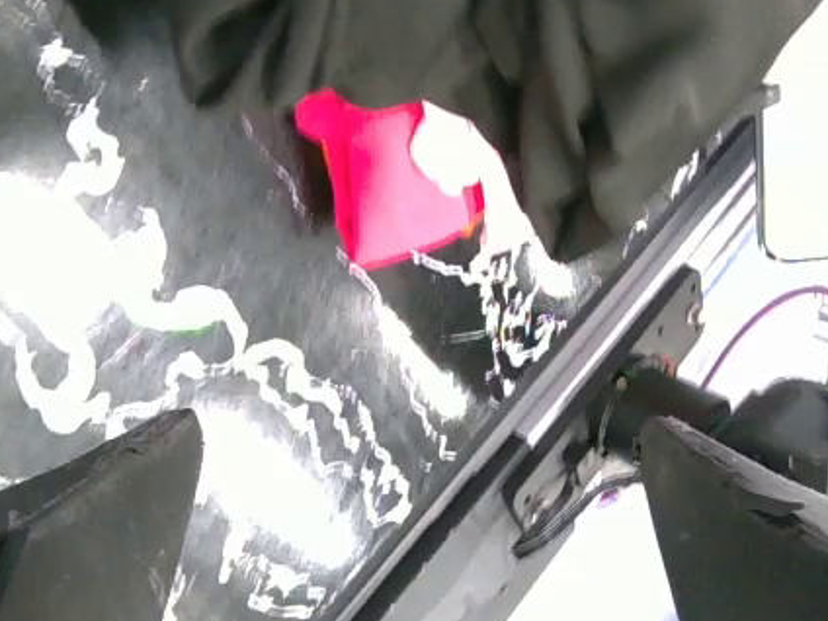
the black cloth at (592, 4) distance along gripper axis (centimeters) = 10.8
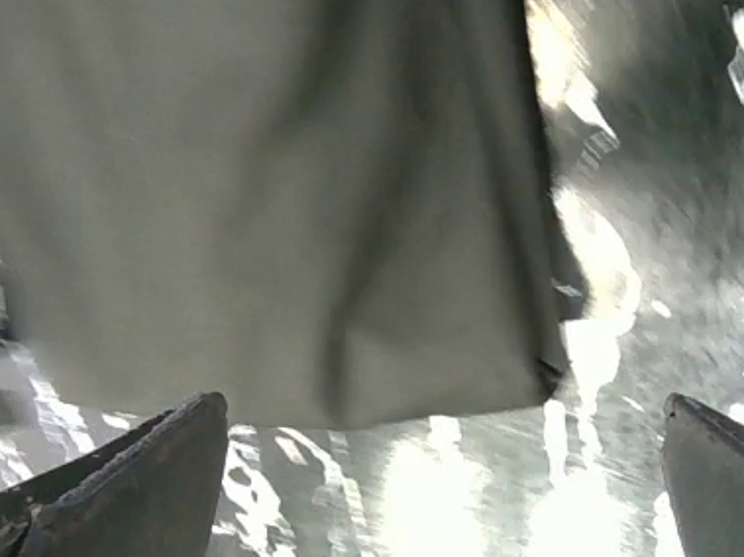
the fabric at (218, 73) distance along gripper axis (centimeters) = 10.1
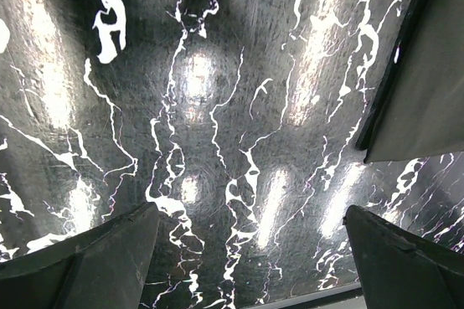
the black cloth at (452, 100) distance along gripper axis (centimeters) = 10.3
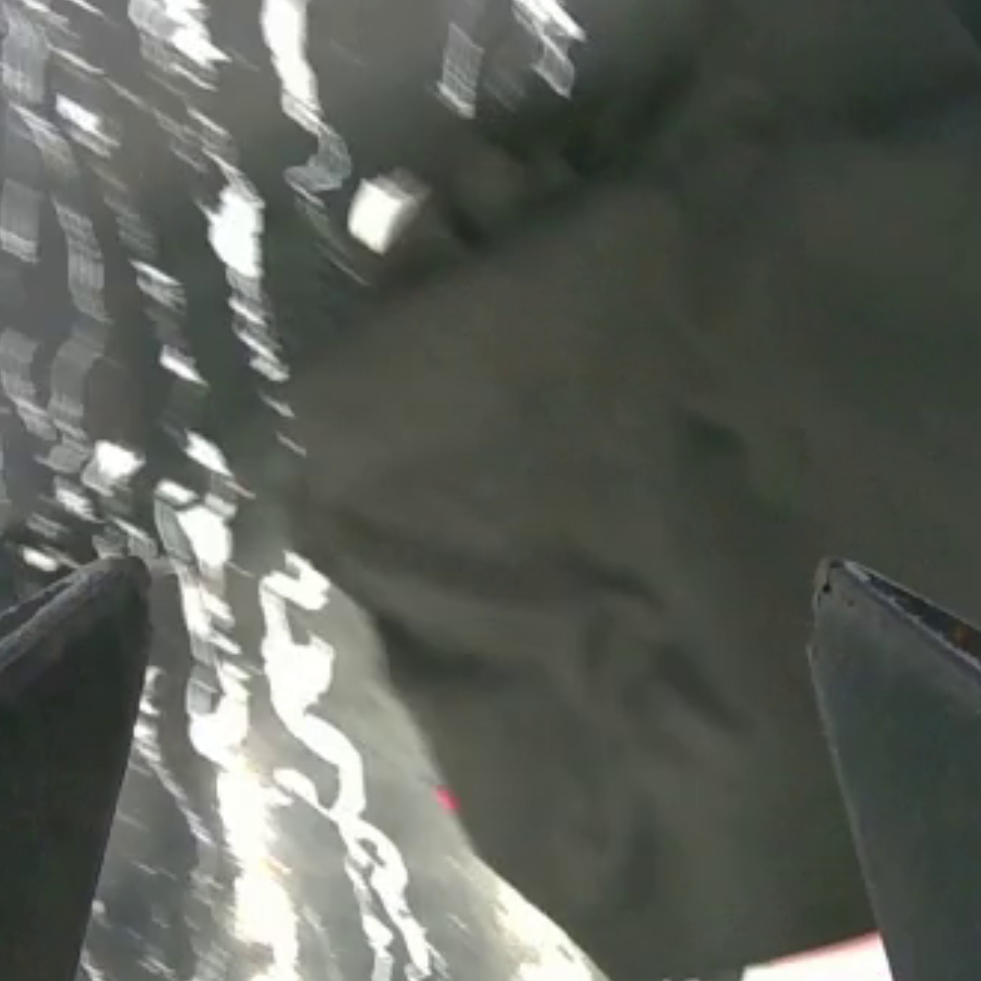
the black cloth at (845, 316) distance along gripper axis (centimeters) = 11.1
